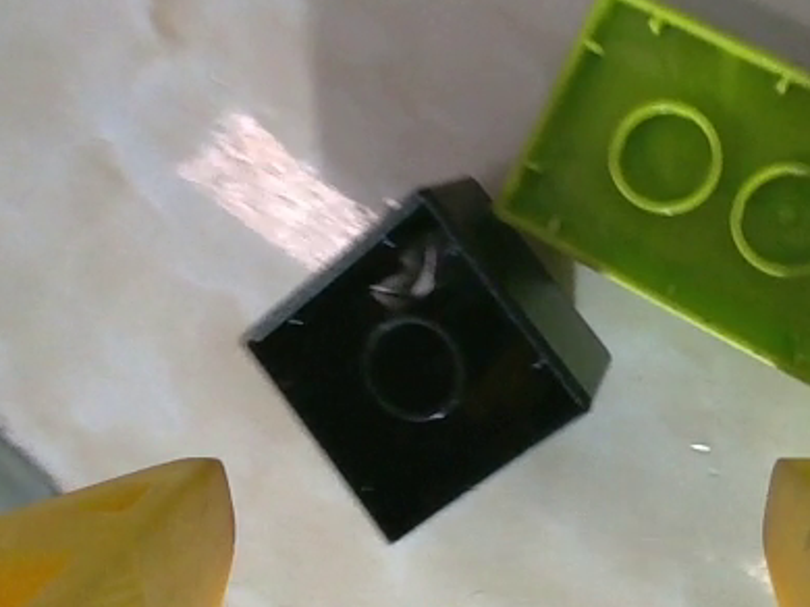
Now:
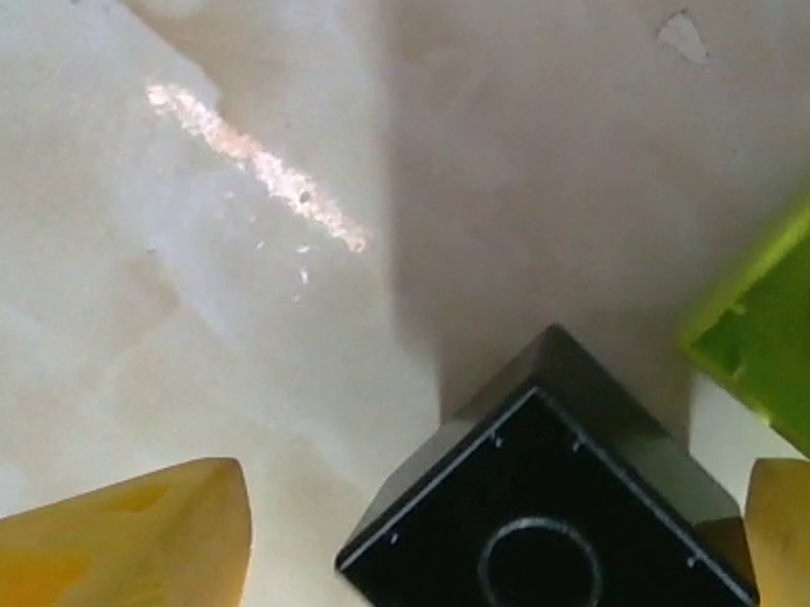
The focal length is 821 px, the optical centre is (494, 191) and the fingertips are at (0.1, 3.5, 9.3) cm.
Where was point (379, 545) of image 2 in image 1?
[283, 328]
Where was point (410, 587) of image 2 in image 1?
[306, 373]
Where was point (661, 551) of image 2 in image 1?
[514, 354]
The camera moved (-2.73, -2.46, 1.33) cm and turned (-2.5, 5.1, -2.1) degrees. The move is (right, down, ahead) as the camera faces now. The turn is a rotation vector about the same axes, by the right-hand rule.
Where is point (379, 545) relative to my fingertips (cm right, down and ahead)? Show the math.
In image 1: (283, 328)
Lens distortion: small
With the camera's turn undone = (283, 328) rotated by (2.5, -5.1, 2.1) degrees = (200, 285)
Disparity in y = 285 - 545 = -260 px
Pixels from centre = 285 - 191 = 94 px
Depth = (focal length × move down - pixels from centre × move ahead) / disparity = (821 × (-2.46) - 94 × 1.33) / (-260) = (-2019.66 - 125.02) / (-260) = -2144.68 / (-260) = 8.2 cm
Right of the camera = (x - centre x) × depth / focal length = (379 - 494) × 8.2 / 821 = -1.1 cm
Down from the camera = (y - centre y) × depth / focal length = (545 - 191) × 8.2 / 821 = 3.5 cm
Offset = (right, down, depth) - fingertips = (-1.1, 3.5, 8.2) - (0.1, 3.5, 9.3) = (-1.2, 0.0, -1.1) cm
Would closing now pinch that exact spot? yes
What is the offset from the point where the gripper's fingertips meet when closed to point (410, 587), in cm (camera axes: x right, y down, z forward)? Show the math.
In image 1: (306, 373)
Lens distortion: small
With the camera's turn undone = (306, 373) rotated by (2.5, -5.1, 2.1) degrees = (223, 331)
Disparity in y = 331 - 587 = -256 px
Pixels from centre = 331 - 191 = 140 px
Depth = (focal length × move down - pixels from centre × move ahead) / disparity = (821 × (-2.46) - 140 × 1.33) / (-256) = (-2019.66 - 186.2) / (-256) = -2205.86 / (-256) = 8.6 cm
Right of the camera = (x - centre x) × depth / focal length = (410 - 494) × 8.6 / 821 = -0.9 cm
Down from the camera = (y - centre y) × depth / focal length = (587 - 191) × 8.6 / 821 = 4.1 cm
Offset = (right, down, depth) - fingertips = (-0.9, 4.1, 8.6) - (0.1, 3.5, 9.3) = (-1.0, 0.6, -0.7) cm
Would closing now pinch that exact spot? yes
